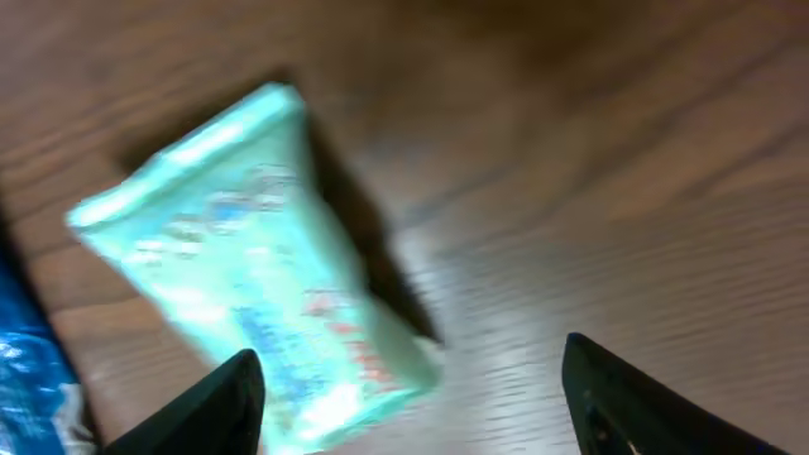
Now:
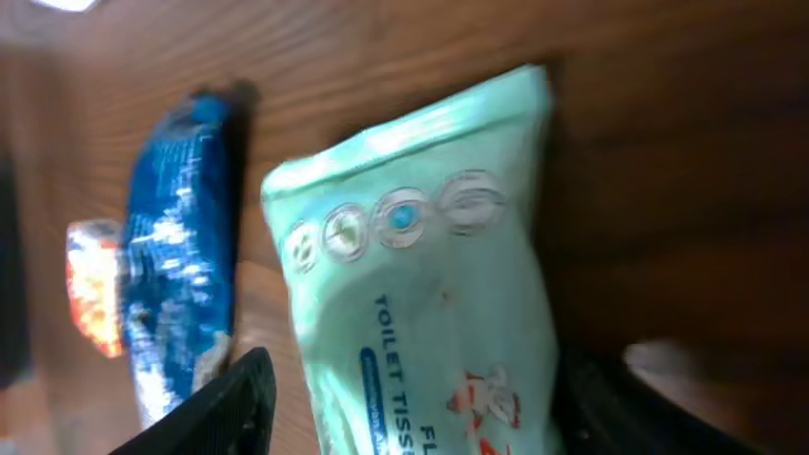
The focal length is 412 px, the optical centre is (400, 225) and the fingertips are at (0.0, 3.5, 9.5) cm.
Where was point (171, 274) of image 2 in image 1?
out of view
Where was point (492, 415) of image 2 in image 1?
[338, 307]
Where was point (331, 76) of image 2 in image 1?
[72, 119]
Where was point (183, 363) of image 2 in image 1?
[38, 430]
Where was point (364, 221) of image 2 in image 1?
[196, 223]
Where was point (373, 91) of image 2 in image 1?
[125, 123]
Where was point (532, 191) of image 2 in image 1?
[315, 169]
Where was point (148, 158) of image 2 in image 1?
out of view
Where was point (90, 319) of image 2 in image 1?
out of view
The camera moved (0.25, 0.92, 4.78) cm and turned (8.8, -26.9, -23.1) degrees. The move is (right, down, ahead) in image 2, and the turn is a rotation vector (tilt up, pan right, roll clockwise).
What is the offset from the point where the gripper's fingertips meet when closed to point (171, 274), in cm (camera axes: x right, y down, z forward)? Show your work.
Match in image 1: out of view, so can't triangulate
Depth ≈ 17.4 cm
Right of the camera = (x − centre x) × depth ÷ focal length = (171 − 400) × 17.4 ÷ 412 = -9.7 cm
Down from the camera = (y − centre y) × depth ÷ focal length = (274 − 225) × 17.4 ÷ 412 = 2.1 cm
Offset = (right, down, depth) − fingertips = (-9.7, 2.1, 17.4) − (0.0, 3.5, 9.5) = (-9.7, -1.4, 7.9) cm
If I closed now, would that point be between the fingertips? no
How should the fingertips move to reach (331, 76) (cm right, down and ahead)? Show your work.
Match in image 1: (72, 119)
Lens distortion: small
Without the rotation = (72, 119) rotated by (-8.8, 26.9, 23.1) degrees = (356, 137)
Shift in y = 137 − 76 = 61 px
Pixels from centre = 137 − 225 = -88 px
Depth = (focal length × move down − pixels from centre × move ahead) ÷ shift = (412 × 0.92 − (-88) × 4.78) ÷ 61 = (379.04 − (-420.64)) ÷ 61 = 799.68 ÷ 61 = 13.1 cm
Right of the camera = (x − centre x) × depth ÷ focal length = (331 − 400) × 13.1 ÷ 412 = -2.2 cm
Down from the camera = (y − centre y) × depth ÷ focal length = (76 − 225) × 13.1 ÷ 412 = -4.7 cm
Offset = (right, down, depth) − fingertips = (-2.2, -4.7, 13.1) − (0.0, 3.5, 9.5) = (-2.2, -8.2, 3.6) cm
If I closed now, would that point be between the fingertips? no
